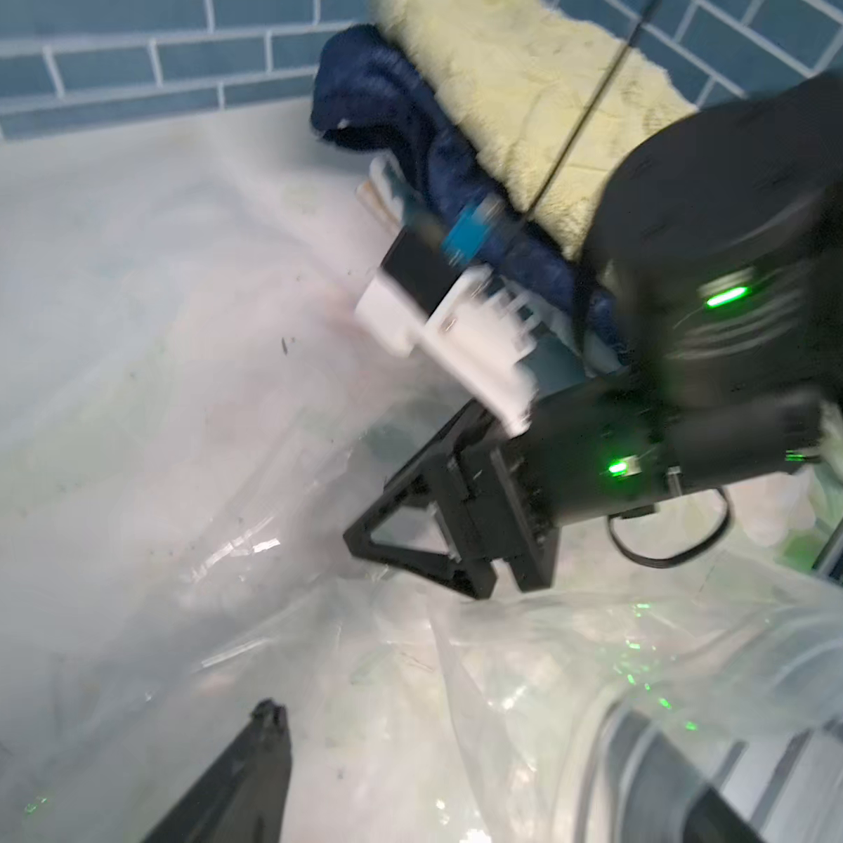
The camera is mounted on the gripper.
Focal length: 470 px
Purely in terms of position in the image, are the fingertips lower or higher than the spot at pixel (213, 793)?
higher
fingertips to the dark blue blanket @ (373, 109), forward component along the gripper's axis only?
36.7 cm
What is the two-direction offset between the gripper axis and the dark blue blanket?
5.6 cm left, 14.1 cm up
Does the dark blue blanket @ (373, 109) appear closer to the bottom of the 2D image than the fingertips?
no
